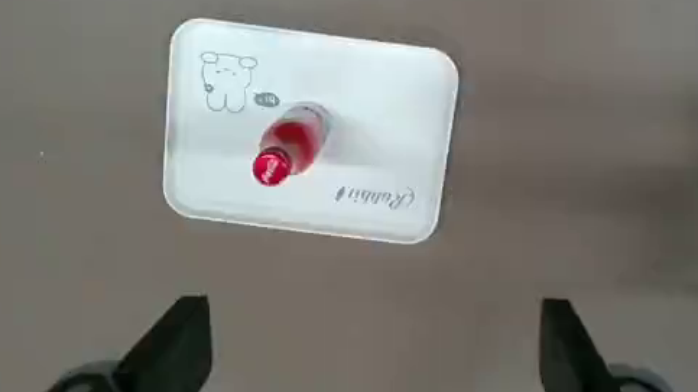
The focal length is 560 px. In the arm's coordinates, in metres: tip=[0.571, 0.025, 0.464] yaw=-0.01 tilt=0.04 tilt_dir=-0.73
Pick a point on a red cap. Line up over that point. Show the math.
Red cap: pixel (272, 164)
Going straight down, the gripper lands at: (394, 106)
Offset right in the picture: about -0.094 m
Offset up in the picture: about -0.023 m
Picture right, in the arm's axes = (cos(yaw), sin(yaw)) = (cos(-0.01), sin(-0.01)) = (1.000, -0.010)
Picture up, in the arm's axes = (-sin(yaw), cos(yaw)) = (0.010, 1.000)
Move = offset right * picture right + offset up * picture up = -0.094 * (1.000, -0.010) + (-0.023) * (0.010, 1.000) = (-0.094, -0.022) m
Target = tip + move = (0.571, 0.025) + (-0.094, -0.022) = (0.477, 0.003) m
Distance to move = sqrt((-0.094)^2 + (-0.022)^2) = 0.097 m
Lined up before moving (within 0.02 m)? 0.097 >= 0.02, so no
